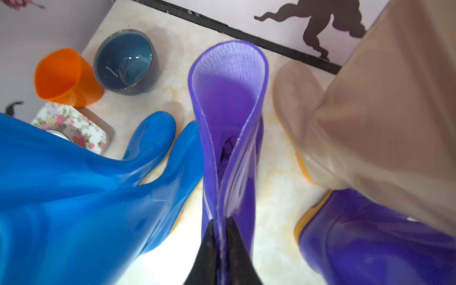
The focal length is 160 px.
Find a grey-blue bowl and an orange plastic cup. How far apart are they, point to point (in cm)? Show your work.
Grey-blue bowl: at (125, 61), depth ≈ 39.4 cm
Orange plastic cup: at (68, 67), depth ≈ 39.5 cm
Offset in the image plane ≈ 14.3 cm
Depth offset = 39.5 - 39.4 = 0.1 cm
Distance = √(offset in the image plane² + depth offset²) = √(14.3² + 0.1²) = 14.3 cm
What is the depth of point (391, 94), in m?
0.10
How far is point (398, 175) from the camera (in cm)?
11.4
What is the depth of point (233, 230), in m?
0.07
